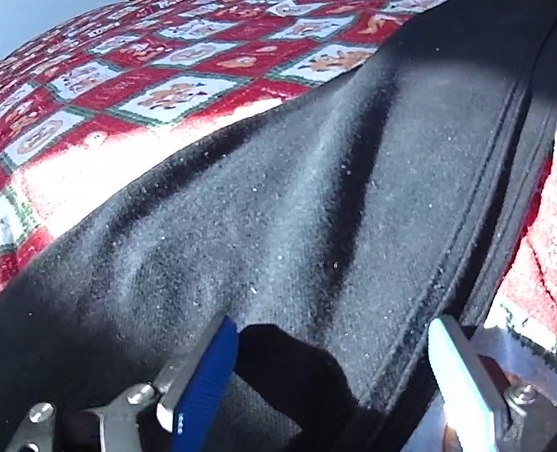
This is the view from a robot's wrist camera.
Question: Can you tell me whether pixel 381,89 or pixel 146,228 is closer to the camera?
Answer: Pixel 146,228, it seems.

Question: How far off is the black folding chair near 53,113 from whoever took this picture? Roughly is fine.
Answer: I can't tell, because I don't see any black folding chair.

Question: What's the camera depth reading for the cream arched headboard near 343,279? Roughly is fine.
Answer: This photo doesn't show any cream arched headboard.

